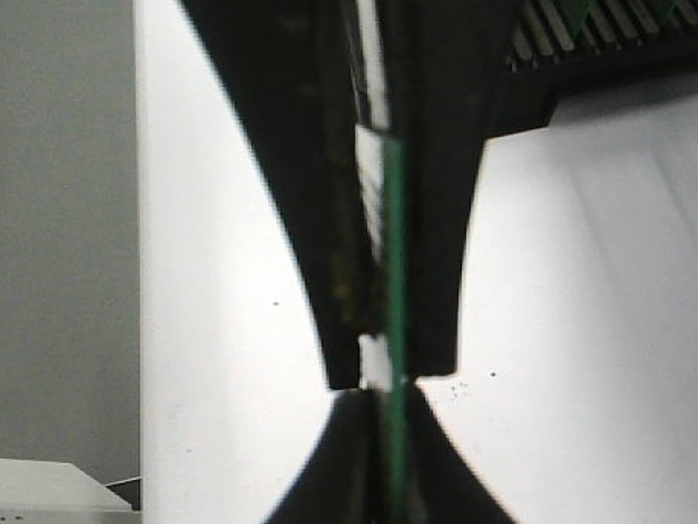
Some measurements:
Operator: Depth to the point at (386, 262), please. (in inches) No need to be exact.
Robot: Roughly 3 in from the viewpoint.
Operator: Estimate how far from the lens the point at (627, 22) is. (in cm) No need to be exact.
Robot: About 33 cm.
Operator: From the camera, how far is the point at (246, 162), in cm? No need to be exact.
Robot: Estimated at 36 cm.
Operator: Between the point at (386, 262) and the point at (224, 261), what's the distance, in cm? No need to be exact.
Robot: It comes to 25 cm.
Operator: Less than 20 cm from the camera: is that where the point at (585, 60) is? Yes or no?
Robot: no
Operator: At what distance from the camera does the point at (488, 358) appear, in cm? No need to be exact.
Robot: Close to 30 cm.
